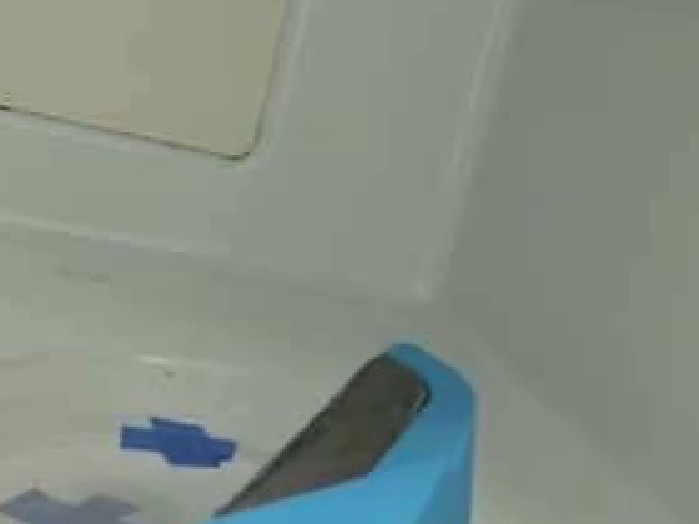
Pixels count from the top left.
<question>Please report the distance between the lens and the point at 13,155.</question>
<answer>Roughly 38.3cm.</answer>
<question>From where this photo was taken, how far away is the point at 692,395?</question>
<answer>The camera is 27.8cm from the point at 692,395.</answer>
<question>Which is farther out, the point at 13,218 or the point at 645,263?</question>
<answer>It's the point at 13,218.</answer>
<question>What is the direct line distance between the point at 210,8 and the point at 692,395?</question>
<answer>Just about 21.4cm.</answer>
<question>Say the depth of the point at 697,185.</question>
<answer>That's 29.2cm.</answer>
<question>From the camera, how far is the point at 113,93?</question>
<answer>Its depth is about 38.6cm.</answer>
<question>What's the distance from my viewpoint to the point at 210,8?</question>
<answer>About 38.6cm.</answer>
